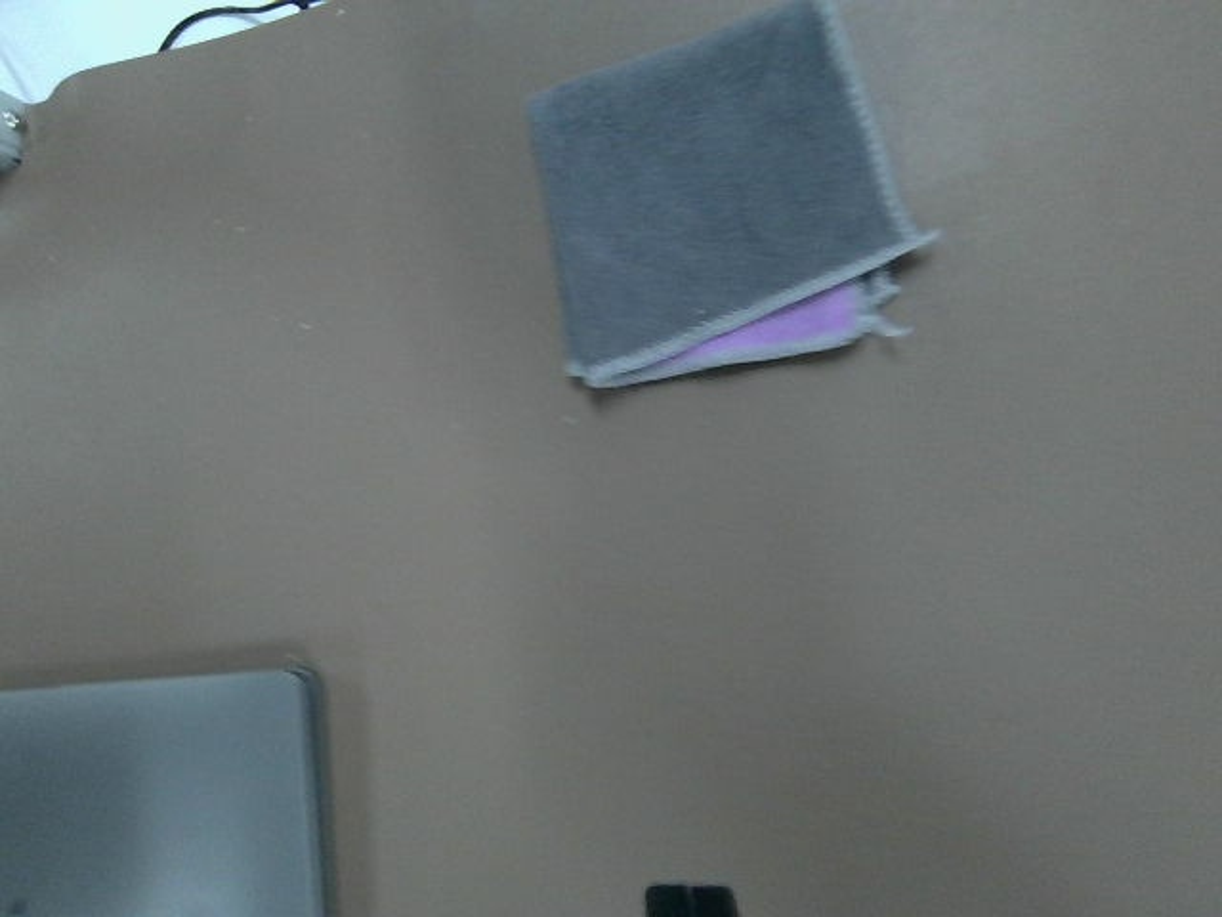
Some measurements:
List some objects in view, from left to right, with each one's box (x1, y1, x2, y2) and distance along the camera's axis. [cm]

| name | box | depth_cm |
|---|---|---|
| gray laptop | [0, 671, 327, 917] | 36.9 |
| gray cloth | [529, 0, 932, 388] | 33.6 |

